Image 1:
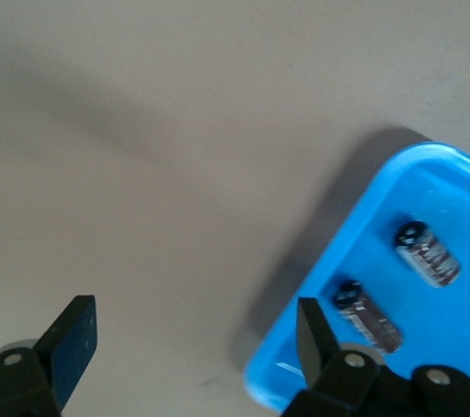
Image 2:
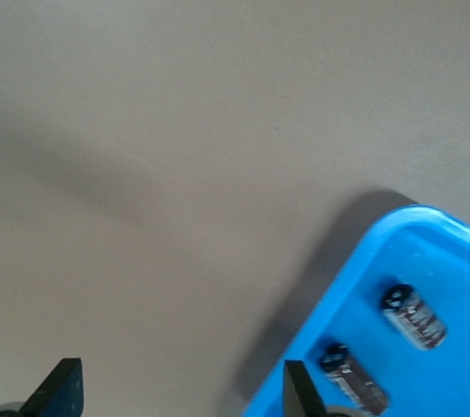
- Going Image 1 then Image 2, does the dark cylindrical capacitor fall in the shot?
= yes
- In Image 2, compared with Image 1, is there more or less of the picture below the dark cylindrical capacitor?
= less
